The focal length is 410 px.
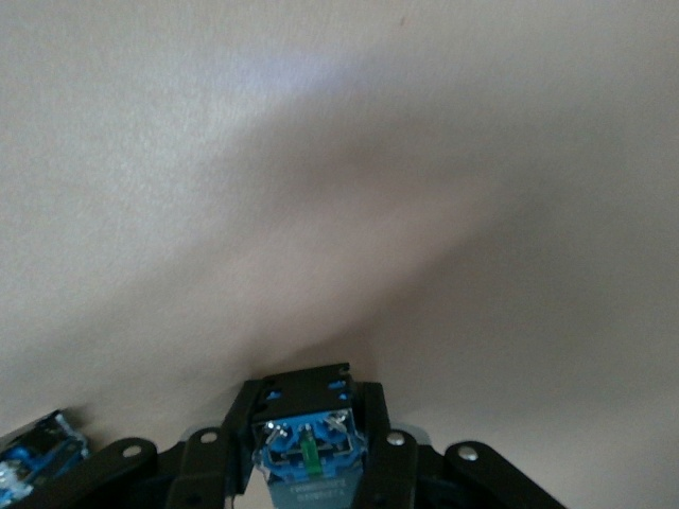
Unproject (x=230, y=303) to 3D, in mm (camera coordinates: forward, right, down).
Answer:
(148, -40, 17)

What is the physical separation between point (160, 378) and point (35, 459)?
0.155 ft

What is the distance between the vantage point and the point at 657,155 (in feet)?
0.455

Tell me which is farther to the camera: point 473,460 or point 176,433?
point 176,433

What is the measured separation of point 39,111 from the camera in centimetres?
13.0

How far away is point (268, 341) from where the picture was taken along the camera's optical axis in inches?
5.99

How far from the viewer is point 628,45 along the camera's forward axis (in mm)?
130

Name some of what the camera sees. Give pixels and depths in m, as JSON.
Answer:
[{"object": "switch", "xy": [308, 457], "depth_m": 0.134}]

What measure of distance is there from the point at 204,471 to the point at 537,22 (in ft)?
0.527

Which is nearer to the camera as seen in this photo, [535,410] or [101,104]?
[101,104]

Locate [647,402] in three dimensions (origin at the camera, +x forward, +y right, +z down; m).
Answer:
(0.163, 0.123, 0.059)

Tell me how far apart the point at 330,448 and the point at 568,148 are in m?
0.127

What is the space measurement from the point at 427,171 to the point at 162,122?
8.8 cm

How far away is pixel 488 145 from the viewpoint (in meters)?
0.137

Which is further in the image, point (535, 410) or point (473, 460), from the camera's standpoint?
point (535, 410)

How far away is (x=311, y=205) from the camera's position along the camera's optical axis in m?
0.140

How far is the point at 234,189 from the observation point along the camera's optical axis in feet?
0.452

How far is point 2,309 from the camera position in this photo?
146 millimetres
